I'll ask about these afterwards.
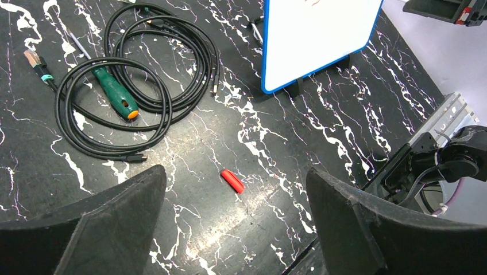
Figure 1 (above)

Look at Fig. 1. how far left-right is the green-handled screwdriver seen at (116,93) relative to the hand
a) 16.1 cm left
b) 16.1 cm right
a
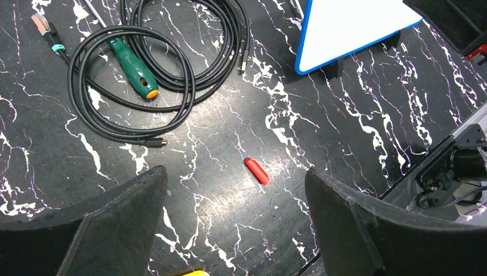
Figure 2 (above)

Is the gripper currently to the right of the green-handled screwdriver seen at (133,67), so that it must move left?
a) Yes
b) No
a
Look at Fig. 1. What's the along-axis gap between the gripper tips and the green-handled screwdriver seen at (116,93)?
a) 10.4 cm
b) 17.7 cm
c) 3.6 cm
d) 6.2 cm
b
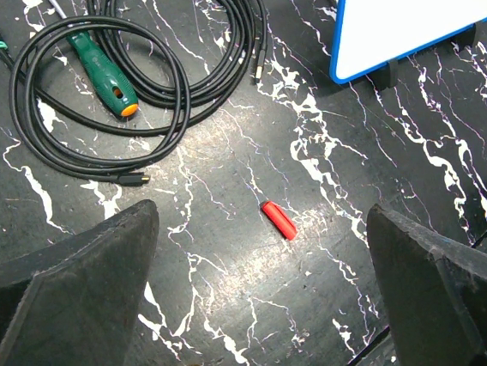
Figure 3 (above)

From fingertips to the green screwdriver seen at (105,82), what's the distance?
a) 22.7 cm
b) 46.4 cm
a
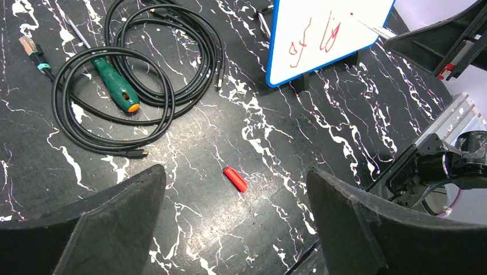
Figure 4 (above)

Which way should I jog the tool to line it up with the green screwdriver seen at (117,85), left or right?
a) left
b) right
a
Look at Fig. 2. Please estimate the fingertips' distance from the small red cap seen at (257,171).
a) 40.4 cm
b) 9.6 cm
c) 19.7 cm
c
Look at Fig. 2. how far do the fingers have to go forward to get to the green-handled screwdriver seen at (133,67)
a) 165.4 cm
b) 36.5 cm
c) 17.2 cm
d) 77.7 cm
c
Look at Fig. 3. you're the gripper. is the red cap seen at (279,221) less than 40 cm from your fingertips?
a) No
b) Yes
b
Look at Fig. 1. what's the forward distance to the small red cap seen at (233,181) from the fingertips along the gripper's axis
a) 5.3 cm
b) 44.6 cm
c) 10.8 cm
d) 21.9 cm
c
